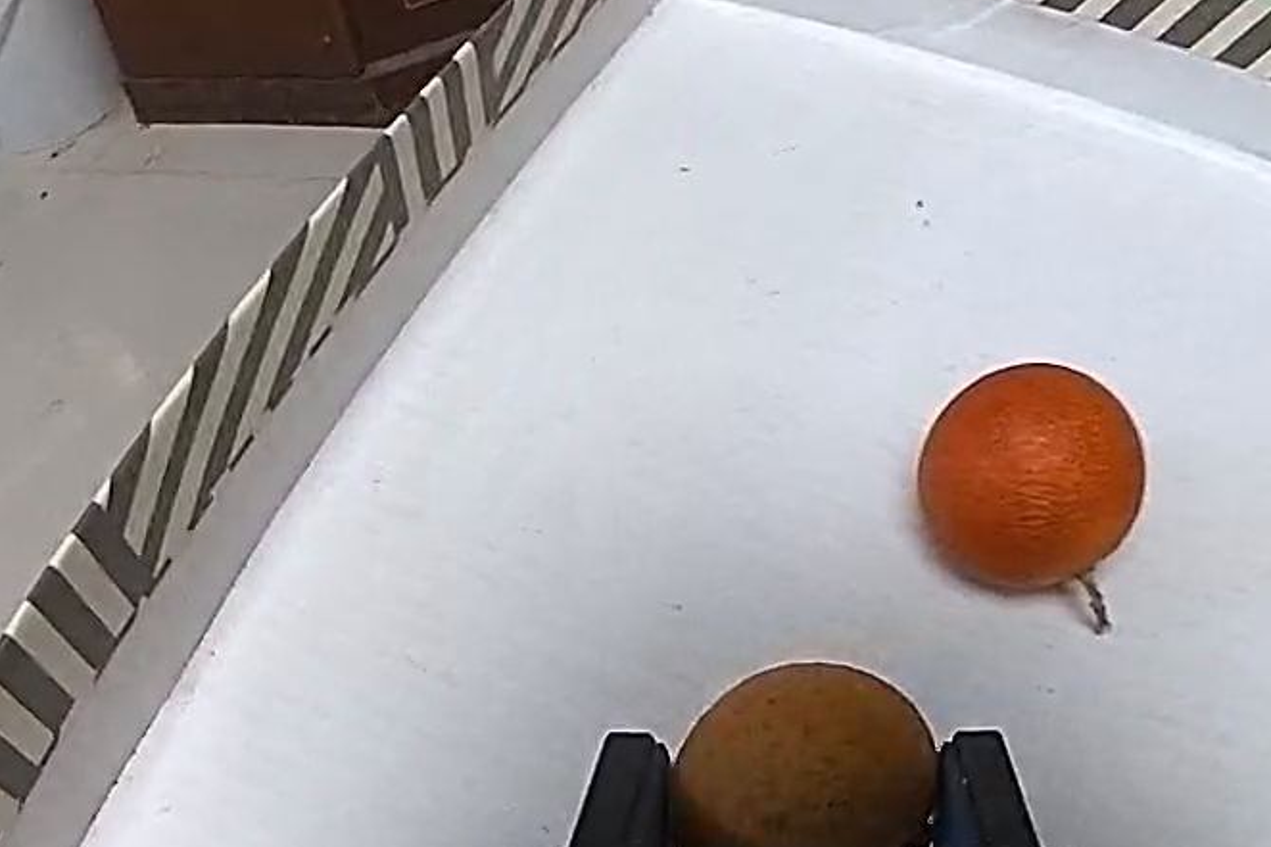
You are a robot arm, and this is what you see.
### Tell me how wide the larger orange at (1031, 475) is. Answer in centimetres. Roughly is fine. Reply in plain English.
The physical width of the larger orange at (1031, 475) comes out to 3 cm.

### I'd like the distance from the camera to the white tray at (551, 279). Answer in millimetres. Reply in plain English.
The white tray at (551, 279) is at a depth of 198 mm.

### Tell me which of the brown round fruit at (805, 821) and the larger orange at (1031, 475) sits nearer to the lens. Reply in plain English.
Between the brown round fruit at (805, 821) and the larger orange at (1031, 475), the lens is nearest to the brown round fruit.

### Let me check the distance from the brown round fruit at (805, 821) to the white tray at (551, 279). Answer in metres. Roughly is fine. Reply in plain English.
The brown round fruit at (805, 821) and the white tray at (551, 279) sit about 0.12 m from each other.

